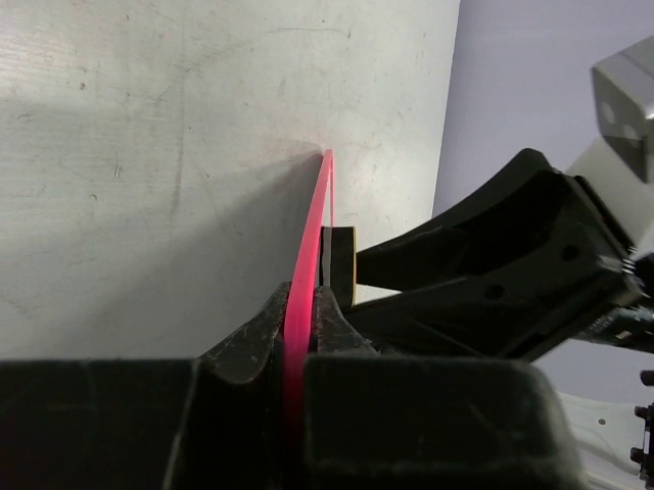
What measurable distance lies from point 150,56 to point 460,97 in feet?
2.207

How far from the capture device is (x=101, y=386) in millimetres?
34

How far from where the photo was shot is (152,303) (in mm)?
259

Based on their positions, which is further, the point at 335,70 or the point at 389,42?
the point at 389,42

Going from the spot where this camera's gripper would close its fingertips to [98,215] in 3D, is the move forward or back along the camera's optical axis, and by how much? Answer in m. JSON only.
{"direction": "forward", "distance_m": 0.068}

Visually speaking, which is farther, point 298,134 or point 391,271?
point 298,134

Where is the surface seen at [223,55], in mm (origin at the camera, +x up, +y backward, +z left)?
(131, -270, 65)

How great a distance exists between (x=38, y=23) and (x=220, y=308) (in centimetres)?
20.8

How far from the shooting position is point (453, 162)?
31.05 inches

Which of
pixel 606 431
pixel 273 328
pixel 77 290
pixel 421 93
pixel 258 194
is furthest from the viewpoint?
pixel 421 93

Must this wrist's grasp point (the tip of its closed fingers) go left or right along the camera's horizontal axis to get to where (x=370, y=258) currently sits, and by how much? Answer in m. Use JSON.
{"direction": "right", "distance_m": 0.034}

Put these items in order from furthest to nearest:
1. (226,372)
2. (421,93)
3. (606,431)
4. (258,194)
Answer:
(421,93) → (606,431) → (258,194) → (226,372)

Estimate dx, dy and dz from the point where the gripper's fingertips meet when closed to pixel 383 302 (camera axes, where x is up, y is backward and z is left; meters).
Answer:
(-0.009, -0.046, -0.037)

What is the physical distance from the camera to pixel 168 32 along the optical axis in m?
0.232

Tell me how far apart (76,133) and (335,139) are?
264 mm

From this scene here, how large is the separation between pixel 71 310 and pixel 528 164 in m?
0.247

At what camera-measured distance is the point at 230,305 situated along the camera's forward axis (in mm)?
325

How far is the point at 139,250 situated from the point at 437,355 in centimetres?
18.3

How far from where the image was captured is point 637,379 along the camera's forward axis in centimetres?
69.9

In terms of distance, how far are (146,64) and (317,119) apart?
0.185 meters

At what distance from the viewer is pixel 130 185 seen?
23.0cm

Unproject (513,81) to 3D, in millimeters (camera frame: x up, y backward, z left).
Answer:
(302, -714, -349)

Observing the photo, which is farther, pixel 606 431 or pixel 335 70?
pixel 606 431

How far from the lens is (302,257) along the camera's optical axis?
13.4cm

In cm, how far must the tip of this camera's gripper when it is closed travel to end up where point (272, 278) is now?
22.2

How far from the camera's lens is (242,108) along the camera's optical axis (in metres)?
0.295

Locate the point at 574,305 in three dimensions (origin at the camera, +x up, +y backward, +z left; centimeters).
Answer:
(-2.3, -16.4, -10.5)
